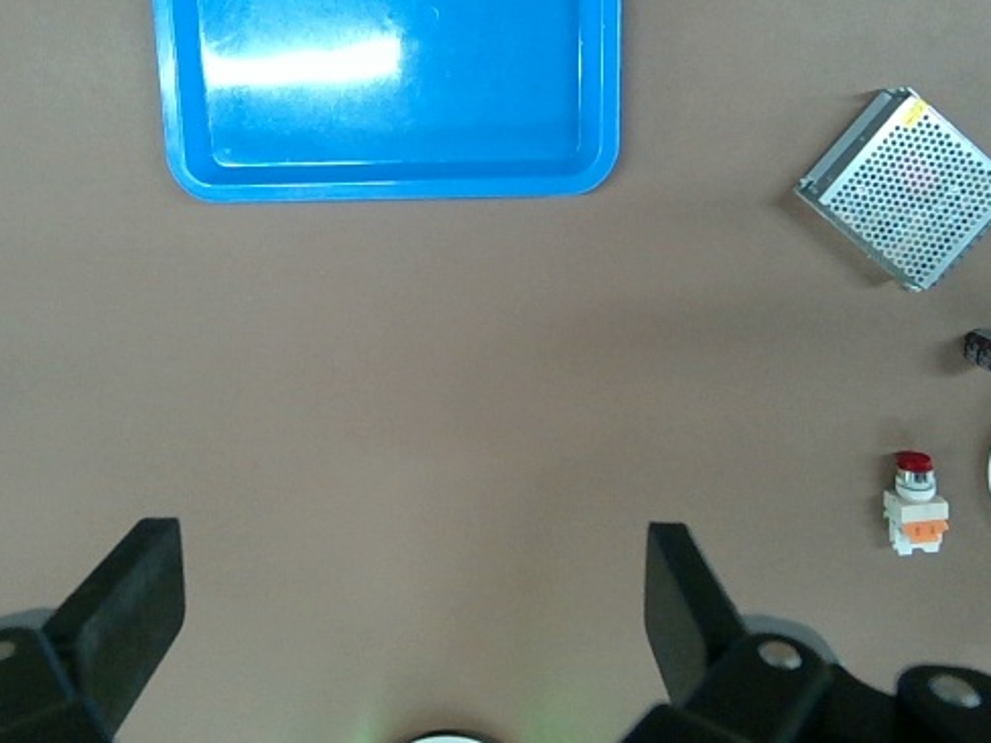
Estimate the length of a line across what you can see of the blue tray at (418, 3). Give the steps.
True size ≈ 33.3 cm
Endpoints: (155, 8), (618, 0)
Apparent size = √((618 − 155)² + (8 − 0)²) = 463 px
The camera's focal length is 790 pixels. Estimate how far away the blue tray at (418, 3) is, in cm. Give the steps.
Distance from the camera = focal length × true size ÷ apparent size = 790 × 33.3 ÷ 463 = 56.8 cm
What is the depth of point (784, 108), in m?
0.59
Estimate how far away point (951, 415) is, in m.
0.64
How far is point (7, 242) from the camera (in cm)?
62.5
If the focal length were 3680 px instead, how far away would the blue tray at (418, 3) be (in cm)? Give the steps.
Distance from the camera = focal length × true size ÷ apparent size = 3680 × 33.3 ÷ 463 = 264.7 cm
